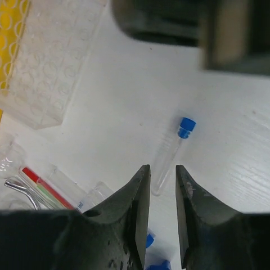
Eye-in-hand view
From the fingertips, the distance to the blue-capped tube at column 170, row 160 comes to 6.6 centimeters.
